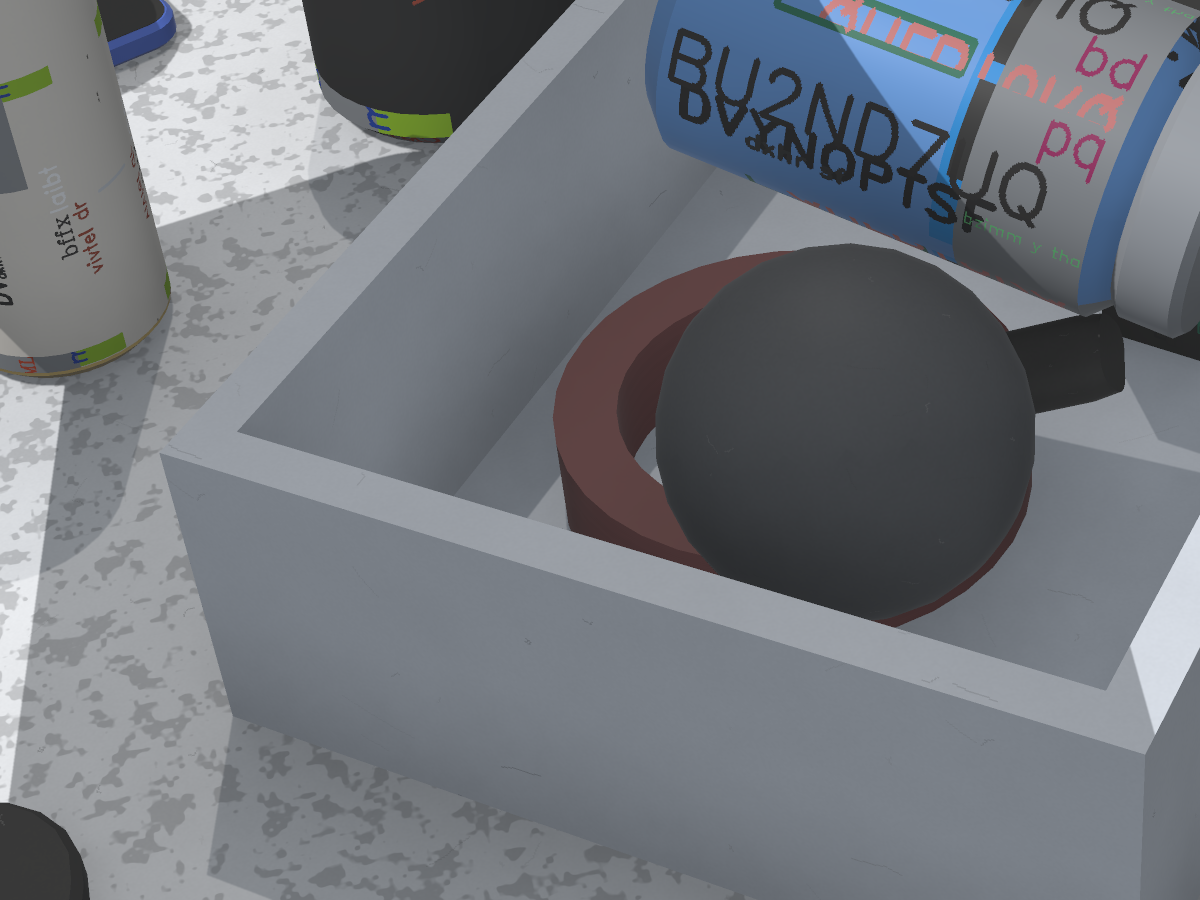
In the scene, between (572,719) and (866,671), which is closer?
(866,671)

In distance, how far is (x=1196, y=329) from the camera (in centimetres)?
63.5

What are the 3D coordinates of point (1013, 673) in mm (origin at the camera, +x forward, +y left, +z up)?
(477, -70, -38)

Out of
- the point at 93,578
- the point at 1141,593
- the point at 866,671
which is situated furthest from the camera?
the point at 93,578

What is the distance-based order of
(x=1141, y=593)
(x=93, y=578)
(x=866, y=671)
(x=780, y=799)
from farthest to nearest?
(x=93, y=578), (x=1141, y=593), (x=780, y=799), (x=866, y=671)

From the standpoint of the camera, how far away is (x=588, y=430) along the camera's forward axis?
1.996 ft

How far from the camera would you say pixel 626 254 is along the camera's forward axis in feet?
2.236

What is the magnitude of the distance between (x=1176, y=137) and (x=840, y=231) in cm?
16.5

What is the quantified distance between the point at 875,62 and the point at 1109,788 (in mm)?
159

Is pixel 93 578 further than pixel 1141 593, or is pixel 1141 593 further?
pixel 93 578

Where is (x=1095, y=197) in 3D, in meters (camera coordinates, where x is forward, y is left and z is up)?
(0.538, -0.095, 0.048)

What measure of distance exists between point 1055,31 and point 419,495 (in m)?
0.153

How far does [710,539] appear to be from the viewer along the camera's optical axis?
529mm

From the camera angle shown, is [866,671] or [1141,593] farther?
[1141,593]

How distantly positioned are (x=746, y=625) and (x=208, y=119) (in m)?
0.324

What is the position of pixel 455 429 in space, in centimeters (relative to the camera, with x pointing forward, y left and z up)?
(62.6, 3.2, 0.5)

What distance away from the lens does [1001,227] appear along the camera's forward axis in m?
0.551

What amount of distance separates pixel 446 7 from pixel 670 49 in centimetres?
15.2

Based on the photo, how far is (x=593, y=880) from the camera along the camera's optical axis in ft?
1.802

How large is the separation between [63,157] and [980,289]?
217 mm

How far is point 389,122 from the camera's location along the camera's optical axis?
73.4 cm

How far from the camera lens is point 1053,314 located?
0.659 metres

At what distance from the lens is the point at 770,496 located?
51.3 cm
